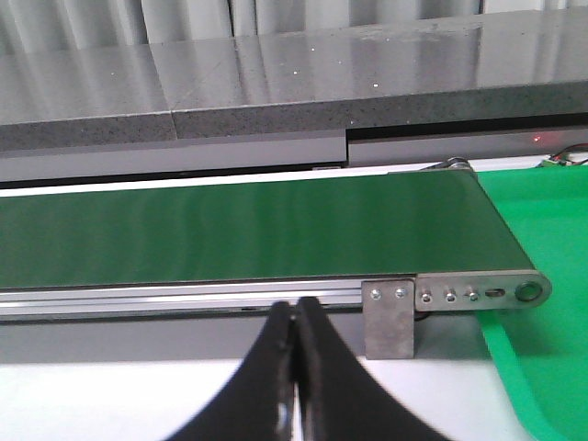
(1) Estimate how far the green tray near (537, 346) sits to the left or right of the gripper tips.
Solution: 172 millimeters right
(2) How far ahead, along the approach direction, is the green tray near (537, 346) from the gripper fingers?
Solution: 165 millimeters
